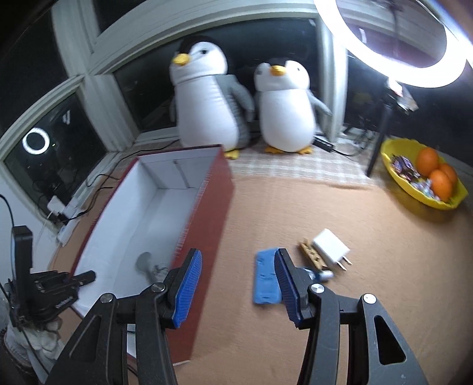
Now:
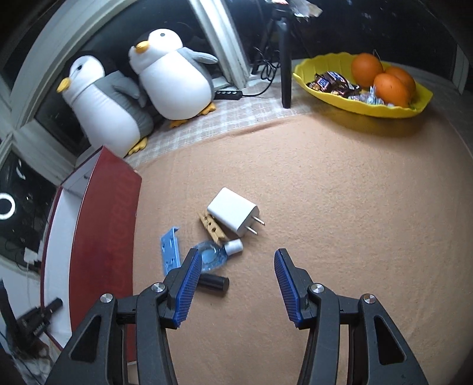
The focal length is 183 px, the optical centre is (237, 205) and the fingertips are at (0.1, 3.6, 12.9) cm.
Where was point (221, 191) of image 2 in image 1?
[325, 231]
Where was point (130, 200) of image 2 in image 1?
[225, 206]
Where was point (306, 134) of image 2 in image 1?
[379, 204]
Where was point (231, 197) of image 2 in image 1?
[332, 238]
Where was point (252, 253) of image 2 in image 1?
[335, 283]
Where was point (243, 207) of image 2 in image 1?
[340, 248]
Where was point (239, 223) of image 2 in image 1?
[337, 259]
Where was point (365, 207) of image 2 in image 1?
[406, 268]
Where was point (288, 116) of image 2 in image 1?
[369, 185]
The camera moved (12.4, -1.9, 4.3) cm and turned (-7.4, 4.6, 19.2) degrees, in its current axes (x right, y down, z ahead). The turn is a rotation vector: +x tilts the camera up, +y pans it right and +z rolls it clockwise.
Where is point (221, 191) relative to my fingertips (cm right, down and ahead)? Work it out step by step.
In image 1: (325, 231)
Lens distortion: too large to triangulate
Depth ~ 20.5 cm
Right of the camera = (x - centre x) * depth / focal length = (221 - 237) * 20.5 / 183 = -1.8 cm
Down from the camera = (y - centre y) * depth / focal length = (191 - 205) * 20.5 / 183 = -1.6 cm
From the fingertips = (right, down, depth) - fingertips = (-1.8, -1.6, 20.5) - (0.1, 3.6, 12.9) = (-1.9, -5.2, 7.6) cm
Is that point where the fingertips would close? no
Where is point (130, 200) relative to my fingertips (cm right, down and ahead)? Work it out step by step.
In image 1: (225, 206)
Lens distortion: too large to triangulate
Depth ~ 25.7 cm
Right of the camera ~ -17.1 cm
Down from the camera ~ -0.9 cm
From the fingertips = (right, down, depth) - fingertips = (-17.1, -0.9, 25.7) - (0.1, 3.6, 12.9) = (-17.2, -4.5, 12.8) cm
Is that point where the fingertips would close? no
